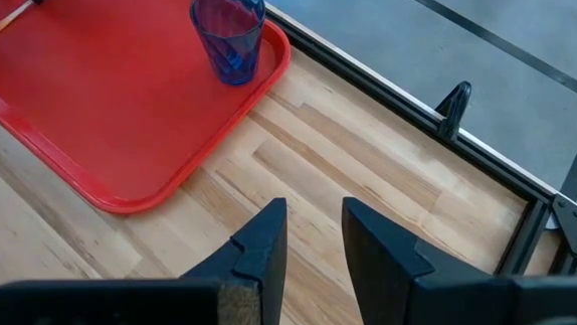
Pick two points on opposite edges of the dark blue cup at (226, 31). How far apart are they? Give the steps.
Physical size ≈ 7.9 cm
Edges: (195, 27), (261, 37)
Apparent size = √((261 - 195)² + (37 - 27)²) = 67 px
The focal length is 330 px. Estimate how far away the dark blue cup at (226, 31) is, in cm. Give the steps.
Distance from the camera = focal length × physical size / apparent size = 330 × 7.9 / 67 = 38.9 cm
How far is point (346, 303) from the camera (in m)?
0.38
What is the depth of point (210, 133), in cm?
45.0
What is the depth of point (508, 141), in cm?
145.1
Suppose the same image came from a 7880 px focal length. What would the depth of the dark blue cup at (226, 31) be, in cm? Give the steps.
Distance from the camera = focal length × physical size / apparent size = 7880 × 7.9 / 67 = 929.1 cm
